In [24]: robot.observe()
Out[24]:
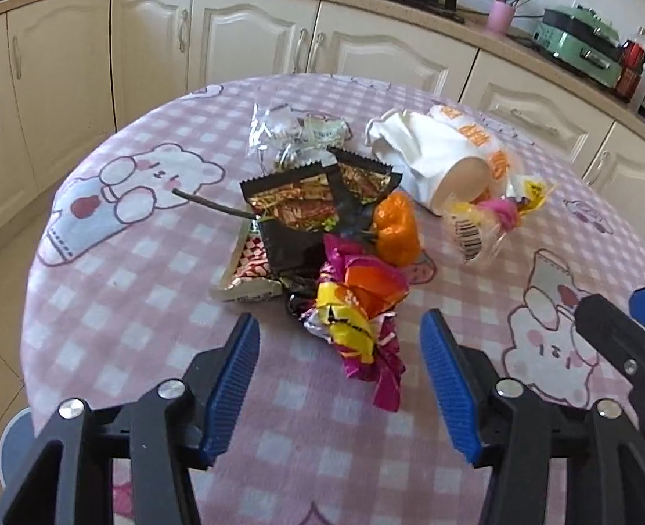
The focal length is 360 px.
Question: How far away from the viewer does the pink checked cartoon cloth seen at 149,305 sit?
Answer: 15.5 cm

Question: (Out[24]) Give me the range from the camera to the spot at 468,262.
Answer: 20.5 cm

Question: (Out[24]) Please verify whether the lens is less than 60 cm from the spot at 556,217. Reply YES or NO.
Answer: YES

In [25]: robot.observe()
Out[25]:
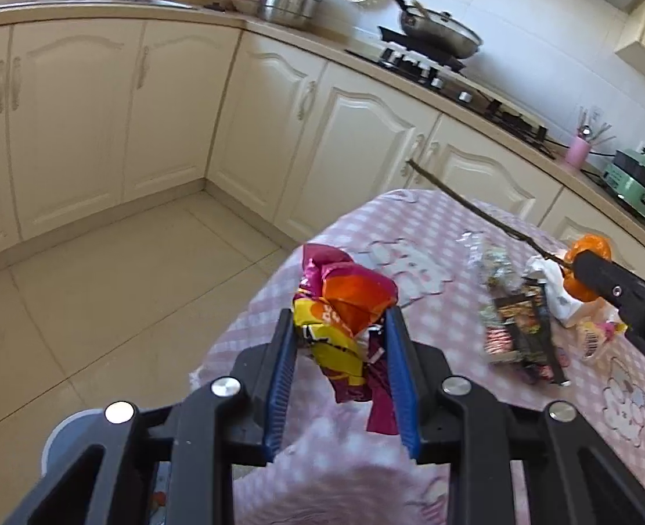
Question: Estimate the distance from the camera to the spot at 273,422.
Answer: 7.7 cm

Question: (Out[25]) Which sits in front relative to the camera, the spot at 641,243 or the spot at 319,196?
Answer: The spot at 641,243

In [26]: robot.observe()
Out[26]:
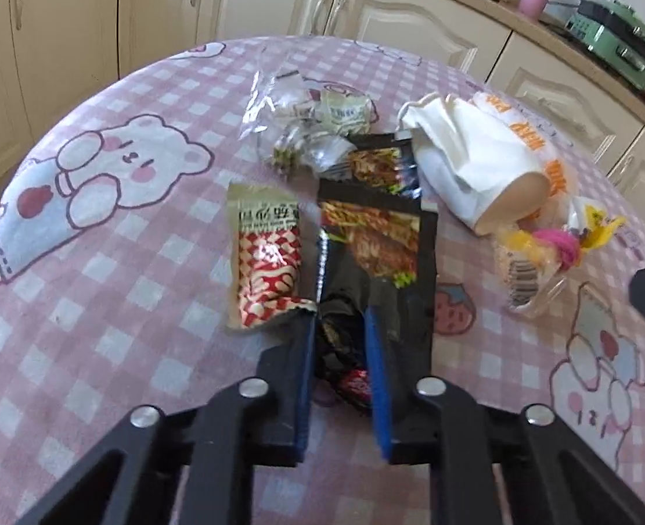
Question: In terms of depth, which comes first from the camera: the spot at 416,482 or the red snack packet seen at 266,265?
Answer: The spot at 416,482

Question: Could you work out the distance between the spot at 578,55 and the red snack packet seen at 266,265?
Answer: 81.1 cm

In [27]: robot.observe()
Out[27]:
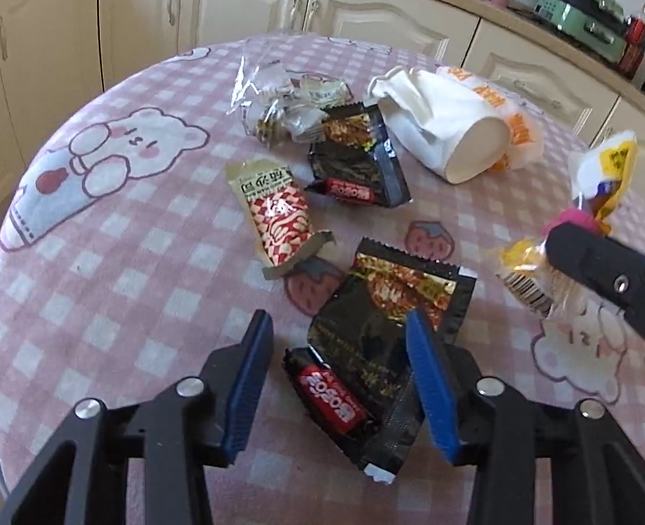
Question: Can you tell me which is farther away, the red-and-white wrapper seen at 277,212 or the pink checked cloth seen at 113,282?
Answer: The red-and-white wrapper

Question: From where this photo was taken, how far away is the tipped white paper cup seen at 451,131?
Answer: 18.0 cm

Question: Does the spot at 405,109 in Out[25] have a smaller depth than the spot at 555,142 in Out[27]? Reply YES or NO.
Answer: NO

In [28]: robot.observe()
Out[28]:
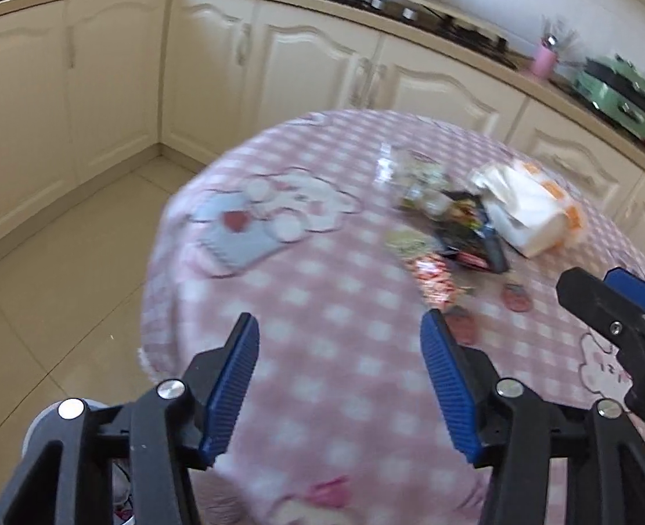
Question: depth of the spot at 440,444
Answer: 15.0 cm

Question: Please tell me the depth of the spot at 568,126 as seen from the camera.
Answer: 69.7 cm

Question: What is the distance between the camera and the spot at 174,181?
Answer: 133.2 cm

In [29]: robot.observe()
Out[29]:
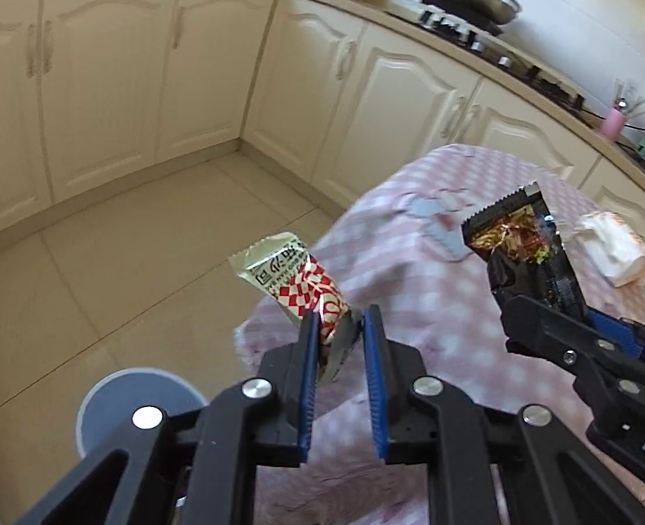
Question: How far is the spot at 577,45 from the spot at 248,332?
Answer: 153.0 cm

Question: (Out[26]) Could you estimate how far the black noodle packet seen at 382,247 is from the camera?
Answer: 13.6 cm

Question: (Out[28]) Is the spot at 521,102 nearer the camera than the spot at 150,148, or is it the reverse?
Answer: The spot at 521,102

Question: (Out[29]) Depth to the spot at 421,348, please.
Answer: 20.9 cm

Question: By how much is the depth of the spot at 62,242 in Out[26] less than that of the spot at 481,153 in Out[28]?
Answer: 29.2 cm

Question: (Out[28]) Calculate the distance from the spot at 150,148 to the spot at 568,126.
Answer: 149.9 cm

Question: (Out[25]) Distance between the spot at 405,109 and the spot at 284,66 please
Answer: 46.0 cm

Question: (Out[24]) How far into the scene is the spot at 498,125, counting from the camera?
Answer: 41.1 cm

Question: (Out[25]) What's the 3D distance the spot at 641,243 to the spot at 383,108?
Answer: 88.3 cm

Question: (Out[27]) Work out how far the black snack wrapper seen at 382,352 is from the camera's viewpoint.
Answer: 12.0 cm

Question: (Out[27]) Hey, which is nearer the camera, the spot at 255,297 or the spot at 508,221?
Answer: The spot at 255,297

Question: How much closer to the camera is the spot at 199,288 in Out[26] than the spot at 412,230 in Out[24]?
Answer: 4.5 cm

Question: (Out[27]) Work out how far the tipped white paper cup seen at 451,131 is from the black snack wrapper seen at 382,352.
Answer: 13.0 cm

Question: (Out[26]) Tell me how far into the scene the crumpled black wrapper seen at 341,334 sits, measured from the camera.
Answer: 11.9 cm

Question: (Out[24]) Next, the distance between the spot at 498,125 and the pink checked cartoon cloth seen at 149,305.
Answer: 45.4 cm

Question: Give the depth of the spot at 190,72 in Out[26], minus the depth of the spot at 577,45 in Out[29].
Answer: -73.2 cm

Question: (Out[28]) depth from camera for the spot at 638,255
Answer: 35.1 cm

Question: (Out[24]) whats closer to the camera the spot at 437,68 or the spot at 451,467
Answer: The spot at 451,467

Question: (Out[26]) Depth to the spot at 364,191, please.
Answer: 14.5 cm

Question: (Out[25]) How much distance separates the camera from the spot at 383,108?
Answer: 98.4 cm

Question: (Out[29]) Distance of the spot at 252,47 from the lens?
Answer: 115.0 cm

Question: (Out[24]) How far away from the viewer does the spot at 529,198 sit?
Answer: 20.9 cm

